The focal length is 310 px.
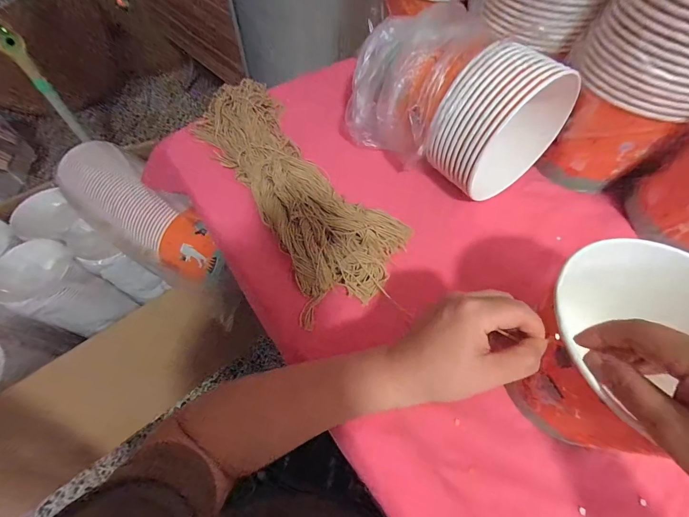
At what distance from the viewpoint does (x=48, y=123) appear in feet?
5.599

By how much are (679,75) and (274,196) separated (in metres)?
0.473

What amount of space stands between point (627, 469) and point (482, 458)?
134 millimetres

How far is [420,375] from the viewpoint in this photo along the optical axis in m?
0.230

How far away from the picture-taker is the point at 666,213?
393 mm

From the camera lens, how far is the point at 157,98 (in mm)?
1792

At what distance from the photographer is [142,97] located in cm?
164.5

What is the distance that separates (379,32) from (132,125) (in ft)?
5.996

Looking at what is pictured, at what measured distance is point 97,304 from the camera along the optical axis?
81.6 cm

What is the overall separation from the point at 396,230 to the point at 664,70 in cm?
34.0

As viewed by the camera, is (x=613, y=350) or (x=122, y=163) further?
(x=122, y=163)

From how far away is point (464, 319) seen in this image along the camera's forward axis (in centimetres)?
22.4

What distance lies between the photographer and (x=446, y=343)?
0.226 m

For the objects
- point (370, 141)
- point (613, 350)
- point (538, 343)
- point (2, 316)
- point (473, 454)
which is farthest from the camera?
point (2, 316)

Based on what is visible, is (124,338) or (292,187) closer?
(292,187)

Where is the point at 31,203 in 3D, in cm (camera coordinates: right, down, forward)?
(-77.4, -13.7, 77.8)

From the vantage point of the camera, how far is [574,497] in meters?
0.282

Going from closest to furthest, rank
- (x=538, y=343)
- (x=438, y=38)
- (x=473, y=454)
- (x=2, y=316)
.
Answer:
(x=538, y=343)
(x=473, y=454)
(x=438, y=38)
(x=2, y=316)

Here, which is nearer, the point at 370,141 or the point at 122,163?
the point at 370,141

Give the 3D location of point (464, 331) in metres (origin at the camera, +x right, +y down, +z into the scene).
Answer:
(0.085, 0.052, 0.223)

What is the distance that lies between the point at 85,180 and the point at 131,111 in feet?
4.213

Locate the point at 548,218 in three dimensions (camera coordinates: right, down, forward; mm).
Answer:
(286, -56, 441)

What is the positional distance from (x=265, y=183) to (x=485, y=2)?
0.379 meters
